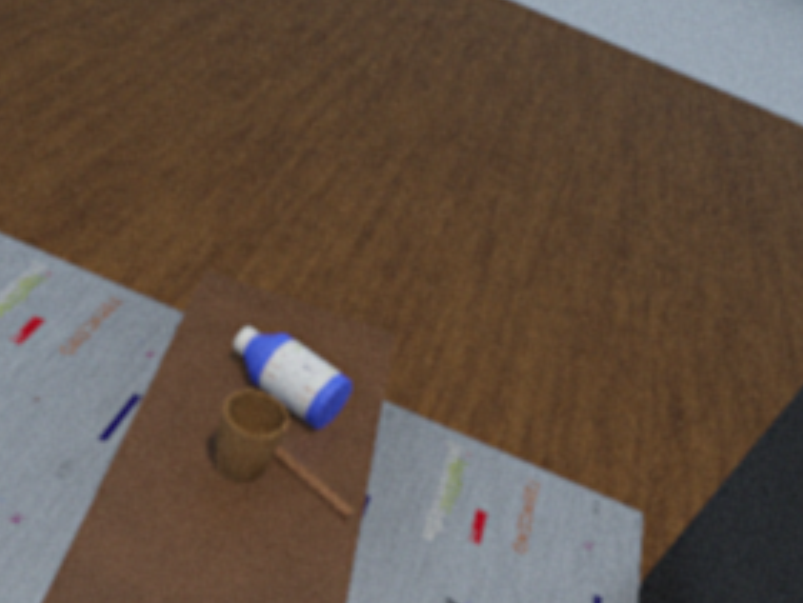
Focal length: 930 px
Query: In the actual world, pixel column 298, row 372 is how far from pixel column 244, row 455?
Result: 138 millimeters
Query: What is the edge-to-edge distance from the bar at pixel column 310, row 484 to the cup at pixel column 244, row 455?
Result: 11 millimeters
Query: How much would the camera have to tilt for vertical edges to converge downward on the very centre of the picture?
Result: 56°
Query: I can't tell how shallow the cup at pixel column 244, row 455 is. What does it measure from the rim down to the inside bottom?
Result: 72 millimeters
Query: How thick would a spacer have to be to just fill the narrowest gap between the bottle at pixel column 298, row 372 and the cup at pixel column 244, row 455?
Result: 62 millimeters
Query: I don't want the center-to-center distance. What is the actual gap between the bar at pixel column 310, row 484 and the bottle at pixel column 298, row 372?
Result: 48 millimeters
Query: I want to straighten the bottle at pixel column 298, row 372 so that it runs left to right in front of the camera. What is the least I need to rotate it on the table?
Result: 33°
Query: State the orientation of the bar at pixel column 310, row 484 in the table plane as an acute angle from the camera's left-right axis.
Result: 38°
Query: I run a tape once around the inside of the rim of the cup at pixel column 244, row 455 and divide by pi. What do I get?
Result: 61 millimeters
